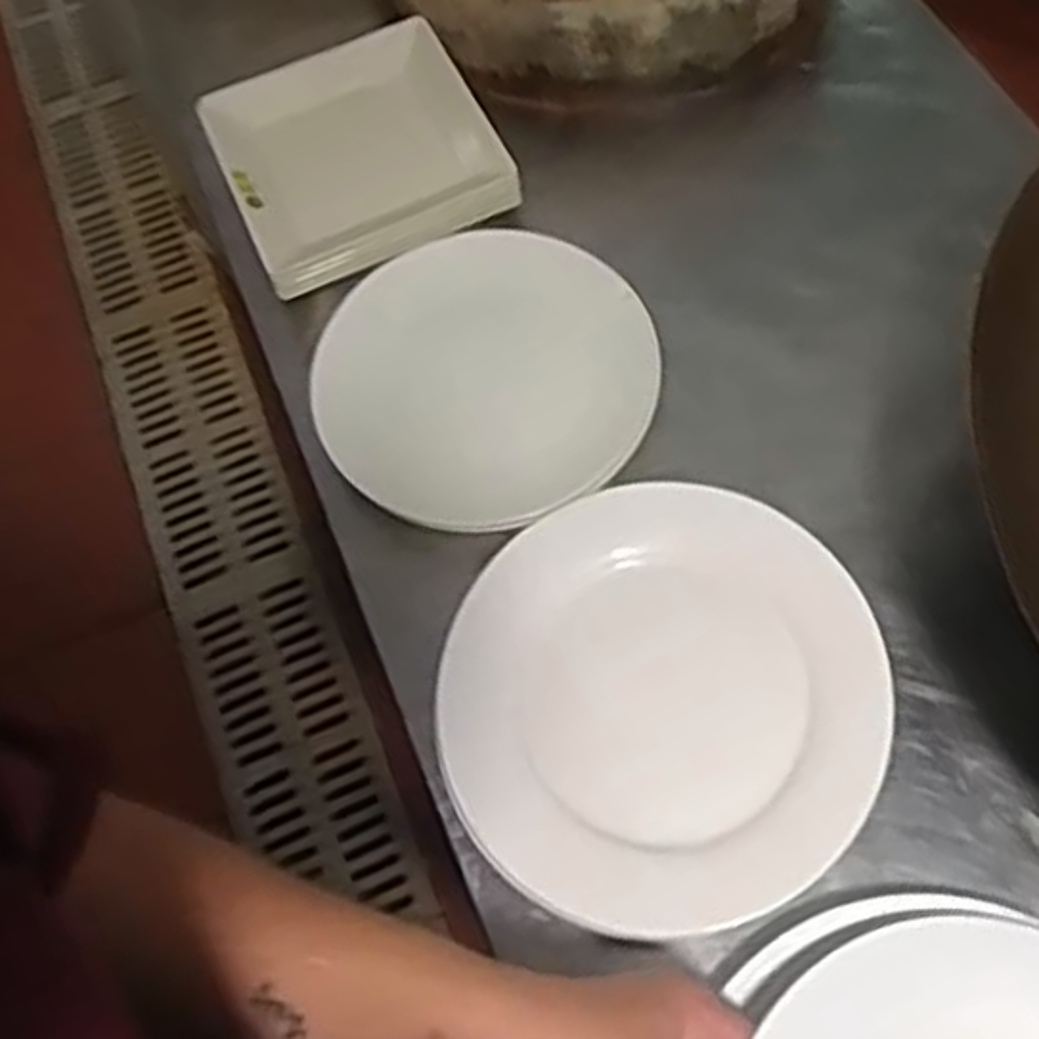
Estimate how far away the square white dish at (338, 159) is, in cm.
90.1
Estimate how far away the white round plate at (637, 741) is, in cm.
67.3
